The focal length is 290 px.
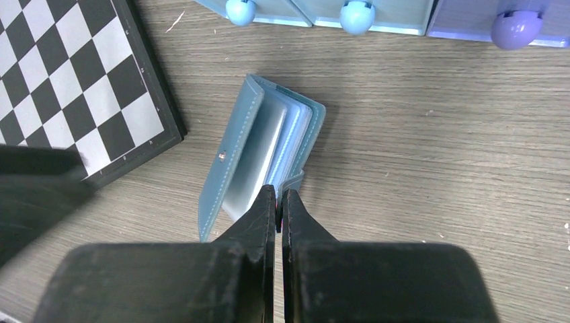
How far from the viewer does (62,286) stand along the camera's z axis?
31mm

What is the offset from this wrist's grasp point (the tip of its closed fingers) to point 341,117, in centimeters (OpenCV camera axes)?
(4.2, -4.9, 5.7)

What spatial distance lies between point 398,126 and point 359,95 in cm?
3.4

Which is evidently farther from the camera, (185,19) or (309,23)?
(185,19)

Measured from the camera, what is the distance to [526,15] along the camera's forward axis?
0.13 m

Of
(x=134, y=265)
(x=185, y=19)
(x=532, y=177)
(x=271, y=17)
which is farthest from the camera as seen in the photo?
(x=185, y=19)

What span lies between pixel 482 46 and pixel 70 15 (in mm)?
333

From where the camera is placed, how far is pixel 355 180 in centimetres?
20.7

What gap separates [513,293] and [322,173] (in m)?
0.14

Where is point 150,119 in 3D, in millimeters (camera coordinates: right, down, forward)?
(-114, -36, 243)

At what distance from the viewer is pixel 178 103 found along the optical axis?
256 millimetres

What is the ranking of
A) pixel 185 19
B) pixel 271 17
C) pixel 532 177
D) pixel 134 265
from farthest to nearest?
pixel 185 19 → pixel 271 17 → pixel 532 177 → pixel 134 265

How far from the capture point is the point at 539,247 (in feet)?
0.56

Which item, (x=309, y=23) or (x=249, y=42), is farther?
(x=249, y=42)

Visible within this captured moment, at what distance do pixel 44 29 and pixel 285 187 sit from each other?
0.950 ft

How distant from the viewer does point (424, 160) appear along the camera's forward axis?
7.46 inches

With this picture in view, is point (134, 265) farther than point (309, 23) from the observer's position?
No

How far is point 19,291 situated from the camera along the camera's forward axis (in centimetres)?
38.3

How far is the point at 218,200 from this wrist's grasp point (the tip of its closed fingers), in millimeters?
44

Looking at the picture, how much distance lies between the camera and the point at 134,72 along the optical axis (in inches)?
9.57

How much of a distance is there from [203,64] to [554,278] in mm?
283

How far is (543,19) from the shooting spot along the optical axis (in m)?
0.13

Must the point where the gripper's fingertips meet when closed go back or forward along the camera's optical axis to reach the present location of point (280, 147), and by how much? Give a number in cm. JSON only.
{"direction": "forward", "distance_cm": 2.2}

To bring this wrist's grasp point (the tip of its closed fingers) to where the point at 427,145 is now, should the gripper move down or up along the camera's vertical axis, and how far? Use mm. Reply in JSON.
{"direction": "up", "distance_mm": 28}

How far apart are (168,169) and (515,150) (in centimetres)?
26.5

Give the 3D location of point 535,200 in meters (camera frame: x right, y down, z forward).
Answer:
(0.147, 0.022, 0.170)

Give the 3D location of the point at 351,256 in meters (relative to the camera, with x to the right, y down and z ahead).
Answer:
(0.007, 0.011, 0.033)
